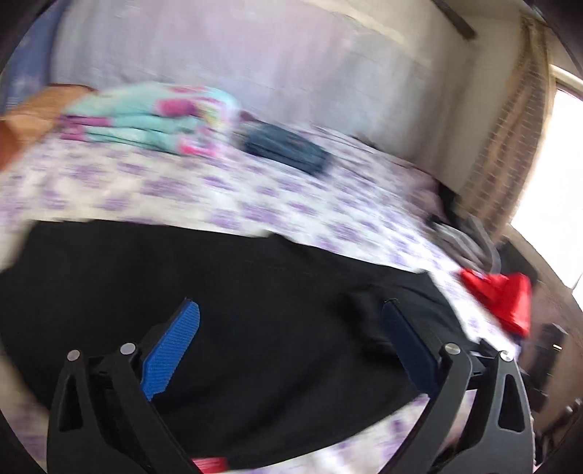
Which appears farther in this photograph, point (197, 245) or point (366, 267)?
point (366, 267)

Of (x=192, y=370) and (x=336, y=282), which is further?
(x=336, y=282)

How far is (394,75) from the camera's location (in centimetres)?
67.3

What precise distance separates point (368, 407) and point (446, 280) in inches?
15.67

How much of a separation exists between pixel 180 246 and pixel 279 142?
499 mm

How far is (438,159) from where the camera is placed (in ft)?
3.119

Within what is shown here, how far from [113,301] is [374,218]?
20.80 inches

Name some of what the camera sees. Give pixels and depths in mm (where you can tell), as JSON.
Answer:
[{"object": "black knit pants", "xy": [255, 292], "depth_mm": 204}, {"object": "crumpled red garment", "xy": [499, 295]}, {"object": "rolled turquoise-and-pink floral blanket", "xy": [153, 120], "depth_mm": 353}]

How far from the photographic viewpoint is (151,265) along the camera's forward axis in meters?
0.161

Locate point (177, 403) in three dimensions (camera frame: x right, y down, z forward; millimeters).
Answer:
(-70, 103, 99)

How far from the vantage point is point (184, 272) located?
177 mm

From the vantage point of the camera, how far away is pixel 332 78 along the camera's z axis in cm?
67.9

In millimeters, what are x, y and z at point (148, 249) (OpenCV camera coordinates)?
(-124, 9, 169)

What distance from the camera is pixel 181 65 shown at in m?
0.523

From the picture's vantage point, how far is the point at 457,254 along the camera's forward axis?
53.4cm

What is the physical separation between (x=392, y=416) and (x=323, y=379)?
0.277ft

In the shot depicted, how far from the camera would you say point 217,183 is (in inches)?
13.59

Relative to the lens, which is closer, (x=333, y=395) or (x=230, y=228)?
(x=333, y=395)
